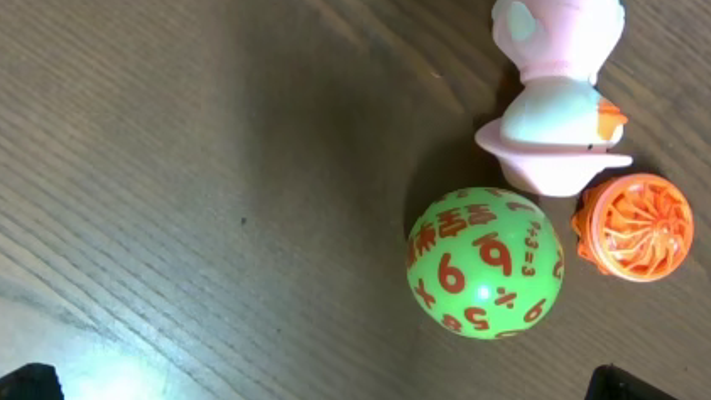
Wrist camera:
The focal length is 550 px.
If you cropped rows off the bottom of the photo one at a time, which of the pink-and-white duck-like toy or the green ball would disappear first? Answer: the green ball
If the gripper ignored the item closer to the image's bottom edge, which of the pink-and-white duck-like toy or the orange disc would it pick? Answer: the pink-and-white duck-like toy
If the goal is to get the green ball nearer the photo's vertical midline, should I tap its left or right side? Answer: right
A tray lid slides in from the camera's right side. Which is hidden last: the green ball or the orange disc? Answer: the green ball
